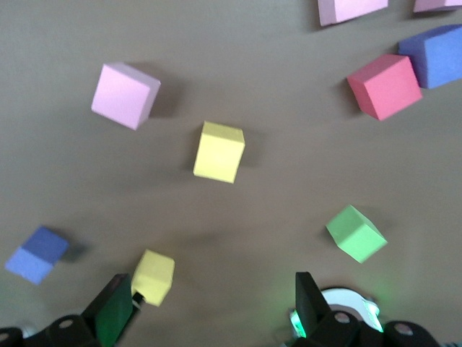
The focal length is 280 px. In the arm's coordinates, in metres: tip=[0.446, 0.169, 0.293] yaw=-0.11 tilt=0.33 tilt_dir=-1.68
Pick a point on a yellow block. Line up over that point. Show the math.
Yellow block: at (221, 144)
Spot straight below the gripper: (222, 142)
Gap right in the image ≈ -0.002 m
Gap up in the image ≈ -0.002 m
Image right, in the arm's axes = (cos(yaw), sin(yaw)) = (cos(-0.11), sin(-0.11)) = (0.994, -0.110)
Image up, in the arm's axes = (-sin(yaw), cos(yaw)) = (0.110, 0.994)
Move = gap right × image right + gap up × image up = -0.002 × (0.994, -0.110) + (-0.002) × (0.110, 0.994) = (-0.002, -0.002) m
New position = tip + move = (0.446, 0.169) + (-0.002, -0.002) = (0.444, 0.167) m
Distance to move = √((-0.002)² + (-0.002)²) = 0.003 m
Already lined up (within 0.02 m)? 0.003 < 0.02, so yes
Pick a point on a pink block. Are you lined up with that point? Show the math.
Pink block: at (125, 93)
Spot straight below the gripper: (222, 142)
Gap right in the image ≈ -0.118 m
Gap up in the image ≈ 0.067 m
Image right, in the arm's axes = (cos(yaw), sin(yaw)) = (cos(-0.11), sin(-0.11)) = (0.994, -0.110)
Image up, in the arm's axes = (-sin(yaw), cos(yaw)) = (0.110, 0.994)
Move = gap right × image right + gap up × image up = -0.118 × (0.994, -0.110) + 0.067 × (0.110, 0.994) = (-0.110, 0.080) m
New position = tip + move = (0.446, 0.169) + (-0.110, 0.080) = (0.336, 0.249) m
Distance to move = √((-0.110)² + 0.080²) = 0.136 m
Lined up (within 0.02 m)? 0.136 ≥ 0.02, so no
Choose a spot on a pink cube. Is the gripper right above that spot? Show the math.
Pink cube: at (334, 11)
Spot straight below the gripper: (222, 142)
Gap right in the image ≈ 0.133 m
Gap up in the image ≈ 0.156 m
Image right, in the arm's axes = (cos(yaw), sin(yaw)) = (cos(-0.11), sin(-0.11)) = (0.994, -0.110)
Image up, in the arm's axes = (-sin(yaw), cos(yaw)) = (0.110, 0.994)
Move = gap right × image right + gap up × image up = 0.133 × (0.994, -0.110) + 0.156 × (0.110, 0.994) = (0.149, 0.140) m
New position = tip + move = (0.446, 0.169) + (0.149, 0.140) = (0.595, 0.309) m
Distance to move = √(0.149² + 0.140²) = 0.204 m
Lined up (within 0.02 m)? 0.204 ≥ 0.02, so no
